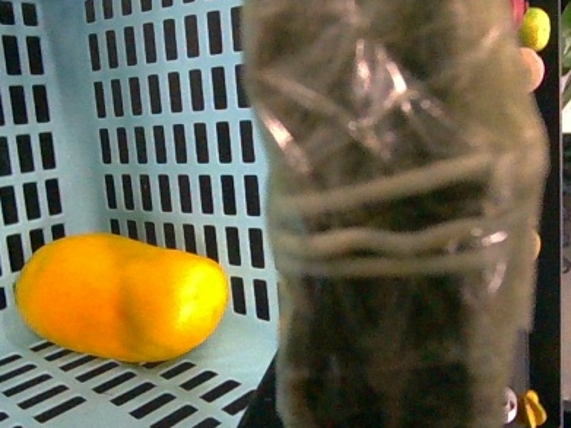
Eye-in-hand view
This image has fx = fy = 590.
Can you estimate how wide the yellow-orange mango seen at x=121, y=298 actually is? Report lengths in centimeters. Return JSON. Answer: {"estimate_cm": 6}
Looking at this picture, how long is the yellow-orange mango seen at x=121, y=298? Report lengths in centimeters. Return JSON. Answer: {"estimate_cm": 11}
